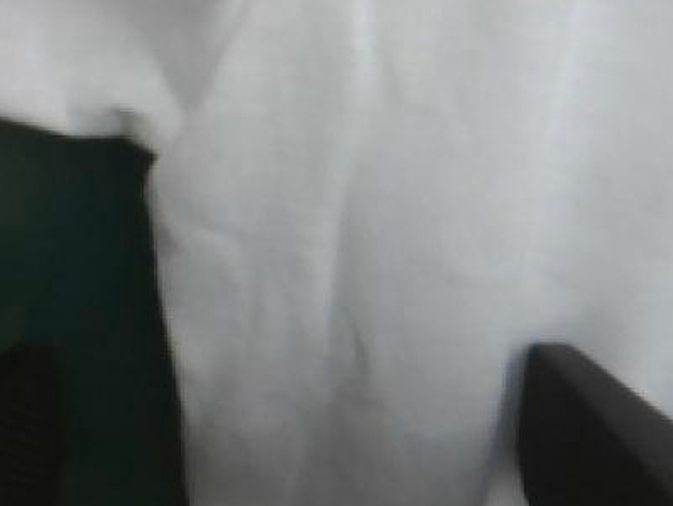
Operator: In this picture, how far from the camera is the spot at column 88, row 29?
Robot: ~4.3 in
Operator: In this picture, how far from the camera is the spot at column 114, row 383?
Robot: ~5.0 in
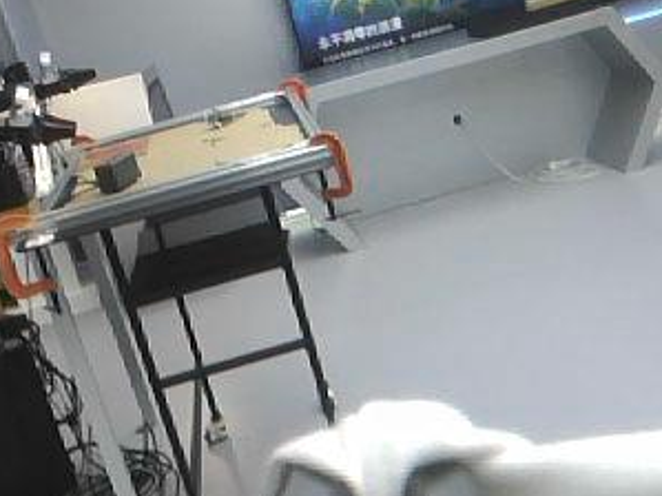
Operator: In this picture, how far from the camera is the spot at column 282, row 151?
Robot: ~107.4 in
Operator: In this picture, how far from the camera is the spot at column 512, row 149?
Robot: ~198.6 in
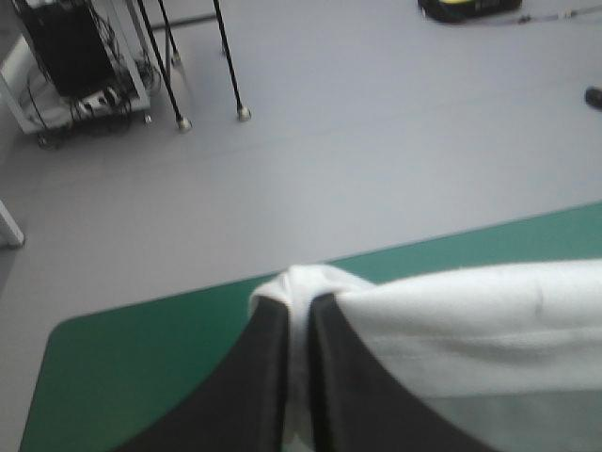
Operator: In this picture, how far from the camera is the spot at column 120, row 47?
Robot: ~114.4 in
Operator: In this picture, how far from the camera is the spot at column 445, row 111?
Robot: ~107.9 in
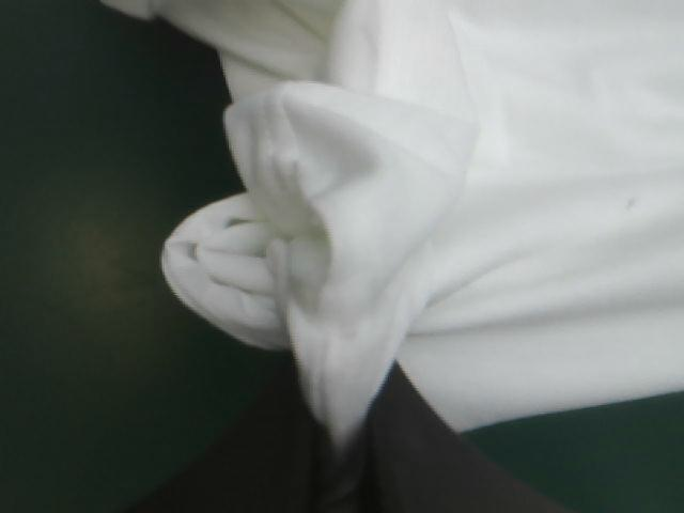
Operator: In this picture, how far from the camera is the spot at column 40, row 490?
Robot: ~8.7 in
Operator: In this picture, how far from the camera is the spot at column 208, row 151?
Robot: ~7.8 in
